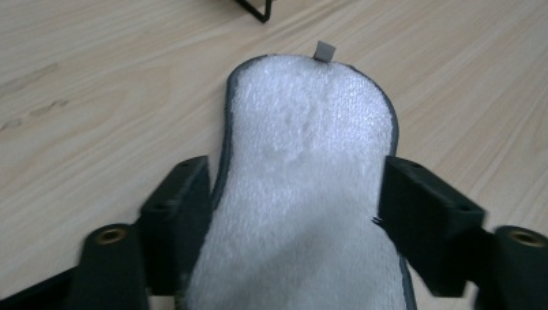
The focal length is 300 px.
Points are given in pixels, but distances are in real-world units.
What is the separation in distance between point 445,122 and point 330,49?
8.7cm

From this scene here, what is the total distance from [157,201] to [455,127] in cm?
18.8

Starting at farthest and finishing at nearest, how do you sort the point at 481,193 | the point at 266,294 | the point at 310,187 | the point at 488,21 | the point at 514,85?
the point at 488,21
the point at 514,85
the point at 481,193
the point at 310,187
the point at 266,294

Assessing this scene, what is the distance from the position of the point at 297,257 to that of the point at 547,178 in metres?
0.168

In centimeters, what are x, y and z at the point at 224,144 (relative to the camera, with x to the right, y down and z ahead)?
(-2.6, -0.6, 15.3)

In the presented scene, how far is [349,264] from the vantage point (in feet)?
0.426

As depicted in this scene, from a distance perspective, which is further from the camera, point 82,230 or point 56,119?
point 56,119

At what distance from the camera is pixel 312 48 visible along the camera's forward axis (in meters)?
0.203

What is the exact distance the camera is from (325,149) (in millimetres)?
154

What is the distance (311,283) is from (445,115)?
14.1 centimetres

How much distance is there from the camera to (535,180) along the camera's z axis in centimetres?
17.9

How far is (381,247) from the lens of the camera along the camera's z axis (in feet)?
0.398

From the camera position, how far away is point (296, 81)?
17.3 cm

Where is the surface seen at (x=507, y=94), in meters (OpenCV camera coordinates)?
(0.165, -0.042, 0.210)

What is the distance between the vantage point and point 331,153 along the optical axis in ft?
0.502

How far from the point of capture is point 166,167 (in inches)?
5.87

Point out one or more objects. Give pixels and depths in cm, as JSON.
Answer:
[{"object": "insole", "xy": [308, 163], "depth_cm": 14.9}]

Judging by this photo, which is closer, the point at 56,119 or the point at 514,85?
the point at 56,119
